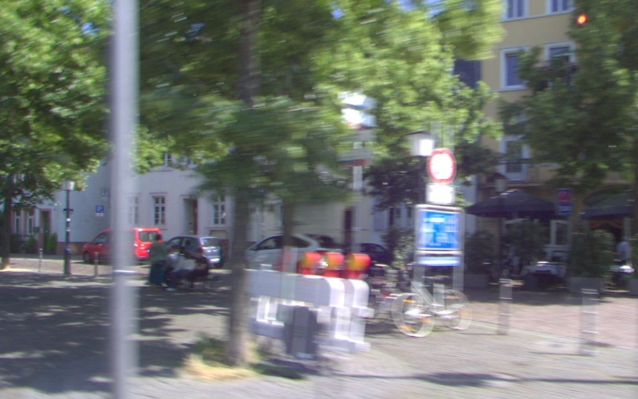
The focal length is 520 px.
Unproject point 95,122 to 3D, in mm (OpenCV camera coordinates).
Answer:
(-4337, -1444, 11089)

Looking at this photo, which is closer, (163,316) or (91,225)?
(163,316)

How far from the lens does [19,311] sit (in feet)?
34.9

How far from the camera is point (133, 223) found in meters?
3.50

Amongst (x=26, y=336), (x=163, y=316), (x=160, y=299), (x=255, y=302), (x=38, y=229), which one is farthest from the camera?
(x=38, y=229)

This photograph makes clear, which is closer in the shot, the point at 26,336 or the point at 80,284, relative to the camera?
the point at 26,336

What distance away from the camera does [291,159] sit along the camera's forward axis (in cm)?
610

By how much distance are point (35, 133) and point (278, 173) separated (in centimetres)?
1043

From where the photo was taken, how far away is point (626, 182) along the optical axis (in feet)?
58.0

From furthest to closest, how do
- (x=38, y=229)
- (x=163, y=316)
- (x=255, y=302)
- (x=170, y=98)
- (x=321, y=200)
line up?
(x=38, y=229) > (x=163, y=316) > (x=255, y=302) > (x=321, y=200) > (x=170, y=98)

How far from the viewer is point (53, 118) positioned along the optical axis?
530 inches

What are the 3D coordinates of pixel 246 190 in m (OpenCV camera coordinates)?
(-0.81, -0.10, 6.19)

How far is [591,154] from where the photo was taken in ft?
44.3

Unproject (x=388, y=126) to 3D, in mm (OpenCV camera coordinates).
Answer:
(1623, -1604, 12041)

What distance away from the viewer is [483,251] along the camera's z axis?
1654 cm

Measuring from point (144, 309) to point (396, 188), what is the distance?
9769 millimetres

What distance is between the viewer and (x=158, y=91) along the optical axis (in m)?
5.09

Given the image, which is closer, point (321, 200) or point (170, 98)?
point (170, 98)

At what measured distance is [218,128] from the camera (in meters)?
5.76

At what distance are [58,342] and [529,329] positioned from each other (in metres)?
7.45

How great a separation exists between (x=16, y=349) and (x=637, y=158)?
616 inches

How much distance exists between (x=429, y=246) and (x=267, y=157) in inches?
149

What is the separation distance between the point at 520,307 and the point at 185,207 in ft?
82.2
